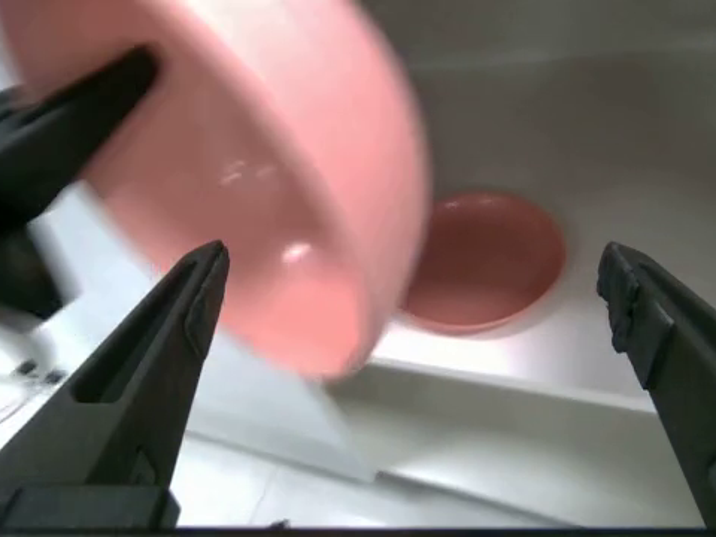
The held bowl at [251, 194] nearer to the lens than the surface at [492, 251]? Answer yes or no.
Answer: Yes.
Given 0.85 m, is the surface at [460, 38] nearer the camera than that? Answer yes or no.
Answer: Yes.
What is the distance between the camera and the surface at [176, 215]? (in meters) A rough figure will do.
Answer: Roughly 0.23 m.
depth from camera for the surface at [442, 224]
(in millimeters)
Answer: Roughly 441 mm.
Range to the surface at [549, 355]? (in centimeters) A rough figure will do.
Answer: Roughly 34 cm.
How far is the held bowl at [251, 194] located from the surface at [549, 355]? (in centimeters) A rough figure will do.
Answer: Roughly 24 cm.
